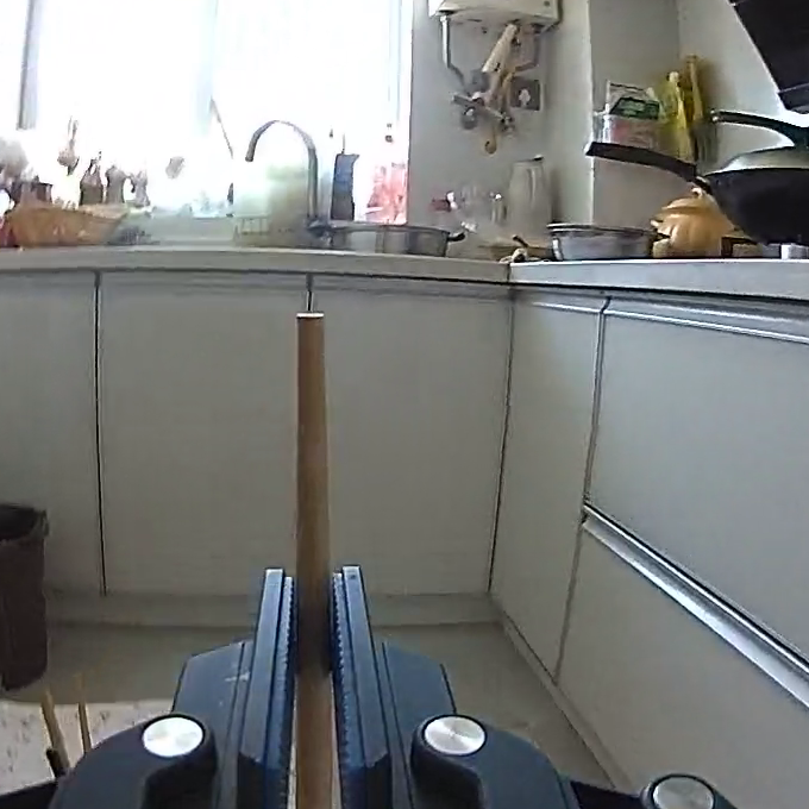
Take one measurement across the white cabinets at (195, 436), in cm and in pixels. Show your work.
True size ≈ 60.8 cm
Endpoints: (187, 593), (203, 288)
Size in the image = √((203 - 187)² + (593 - 288)²) = 305 px
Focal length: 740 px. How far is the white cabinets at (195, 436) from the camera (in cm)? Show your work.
Depth = focal length · true size / size in the image = 740 · 60.8 / 305 = 147.5 cm
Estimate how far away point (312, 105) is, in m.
1.88
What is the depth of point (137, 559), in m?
1.42
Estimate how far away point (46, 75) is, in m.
1.84
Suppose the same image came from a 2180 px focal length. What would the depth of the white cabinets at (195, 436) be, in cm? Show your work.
Depth = focal length · true size / size in the image = 2180 · 60.8 / 305 = 434.6 cm
